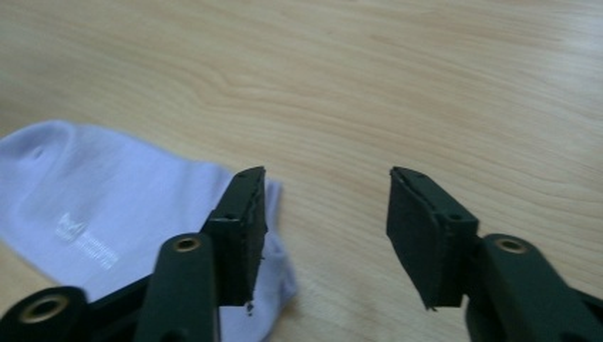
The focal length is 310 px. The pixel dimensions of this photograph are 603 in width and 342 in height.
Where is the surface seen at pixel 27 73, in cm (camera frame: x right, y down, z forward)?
(-22.4, -7.9, 25.1)

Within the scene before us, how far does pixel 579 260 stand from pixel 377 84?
152 mm

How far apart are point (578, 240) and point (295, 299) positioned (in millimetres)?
141

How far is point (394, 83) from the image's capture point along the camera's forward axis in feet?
0.739

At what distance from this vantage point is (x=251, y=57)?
251 millimetres

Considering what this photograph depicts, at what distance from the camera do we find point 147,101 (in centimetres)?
22.4

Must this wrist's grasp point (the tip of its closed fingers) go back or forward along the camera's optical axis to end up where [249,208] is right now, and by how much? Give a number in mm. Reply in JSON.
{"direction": "back", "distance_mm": 34}

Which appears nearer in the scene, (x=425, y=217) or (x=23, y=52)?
(x=425, y=217)

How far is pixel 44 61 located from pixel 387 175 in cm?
29.5

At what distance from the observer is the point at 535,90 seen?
0.707 feet

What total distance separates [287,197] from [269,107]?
7.5 centimetres

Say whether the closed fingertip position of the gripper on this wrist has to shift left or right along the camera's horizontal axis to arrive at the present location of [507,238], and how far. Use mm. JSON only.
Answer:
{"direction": "right", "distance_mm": 36}

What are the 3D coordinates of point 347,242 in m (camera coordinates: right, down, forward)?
(0.023, 0.036, 0.154)

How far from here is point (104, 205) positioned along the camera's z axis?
0.166 meters

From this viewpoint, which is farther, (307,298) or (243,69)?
(243,69)

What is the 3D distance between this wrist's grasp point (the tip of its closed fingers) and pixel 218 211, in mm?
47

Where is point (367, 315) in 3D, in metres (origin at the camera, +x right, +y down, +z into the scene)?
(0.029, 0.063, 0.134)

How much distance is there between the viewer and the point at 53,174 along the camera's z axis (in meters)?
0.175

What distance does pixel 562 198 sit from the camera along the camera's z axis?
0.164 meters

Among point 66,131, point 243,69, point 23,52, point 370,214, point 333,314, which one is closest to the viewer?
point 333,314

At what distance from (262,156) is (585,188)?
0.593 feet

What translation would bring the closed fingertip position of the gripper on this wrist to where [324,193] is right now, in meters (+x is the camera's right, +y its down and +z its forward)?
(0.004, 0.006, 0.059)

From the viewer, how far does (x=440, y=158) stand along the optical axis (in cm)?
18.3

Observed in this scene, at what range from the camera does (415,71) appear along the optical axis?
23.3cm

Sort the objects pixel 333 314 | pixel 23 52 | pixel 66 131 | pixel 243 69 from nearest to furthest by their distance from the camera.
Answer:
pixel 333 314
pixel 66 131
pixel 243 69
pixel 23 52

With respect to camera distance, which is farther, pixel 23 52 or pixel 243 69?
pixel 23 52

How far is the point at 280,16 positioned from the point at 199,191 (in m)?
0.200
